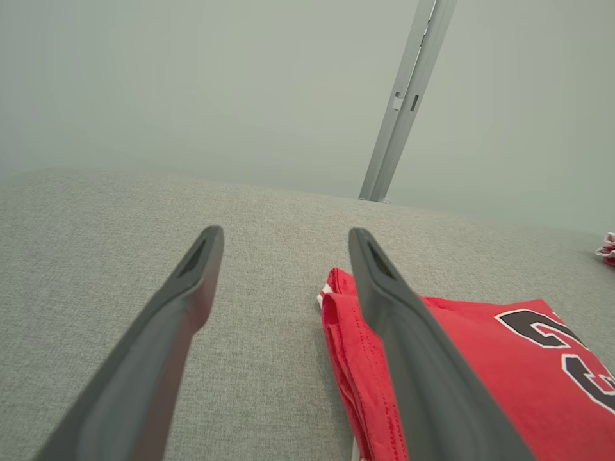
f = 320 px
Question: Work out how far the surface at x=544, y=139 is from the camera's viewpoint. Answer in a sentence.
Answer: The depth of the surface at x=544, y=139 is 31.4 in.

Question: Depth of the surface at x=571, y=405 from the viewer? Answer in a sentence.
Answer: From the lens, the surface at x=571, y=405 is about 7.5 in away.

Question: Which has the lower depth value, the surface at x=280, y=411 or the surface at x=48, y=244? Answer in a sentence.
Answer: The nearer to the camera, of the surface at x=280, y=411 and the surface at x=48, y=244, is the surface at x=280, y=411.

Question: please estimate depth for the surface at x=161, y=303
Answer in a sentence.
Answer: In camera coordinates, the surface at x=161, y=303 has a depth of 2.8 in.

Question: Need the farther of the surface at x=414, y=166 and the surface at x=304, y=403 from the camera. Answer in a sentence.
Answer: Between the surface at x=414, y=166 and the surface at x=304, y=403, the greater distance from the camera belongs to the surface at x=414, y=166.

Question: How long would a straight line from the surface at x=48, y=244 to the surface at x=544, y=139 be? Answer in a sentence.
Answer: A string stretched from the surface at x=48, y=244 to the surface at x=544, y=139 would measure 39.5 in.

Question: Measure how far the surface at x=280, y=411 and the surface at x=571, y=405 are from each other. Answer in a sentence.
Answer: The distance separating the surface at x=280, y=411 and the surface at x=571, y=405 is roughly 6.7 in.

